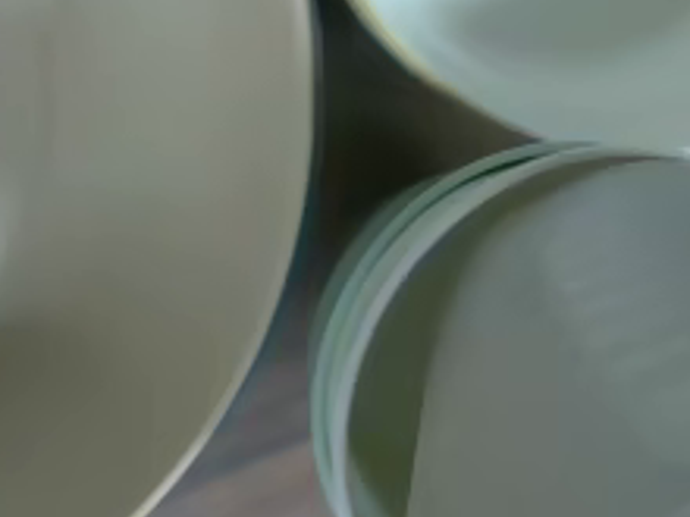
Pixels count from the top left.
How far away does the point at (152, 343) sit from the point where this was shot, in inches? 7 in
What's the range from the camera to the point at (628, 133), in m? 0.18 m
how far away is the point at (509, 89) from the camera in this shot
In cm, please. 19 cm
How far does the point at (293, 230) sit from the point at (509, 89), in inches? 2 in
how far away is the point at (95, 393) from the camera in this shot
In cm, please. 19 cm
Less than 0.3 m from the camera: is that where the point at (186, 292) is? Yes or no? Yes
